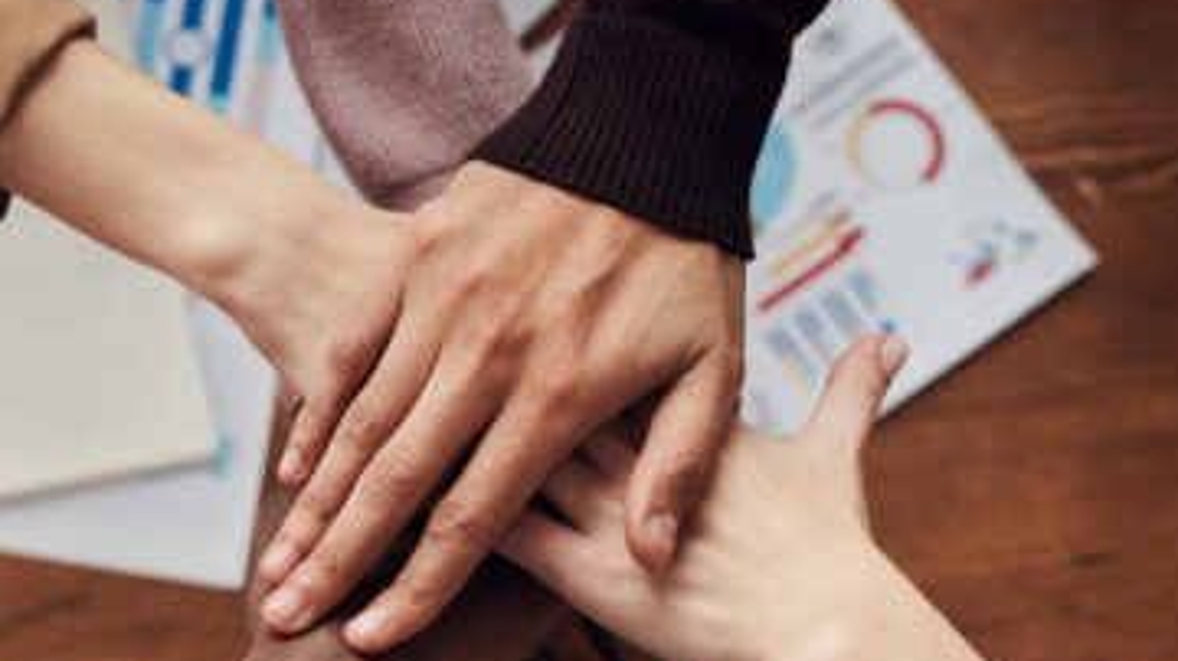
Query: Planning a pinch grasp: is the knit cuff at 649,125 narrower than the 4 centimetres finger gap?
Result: no
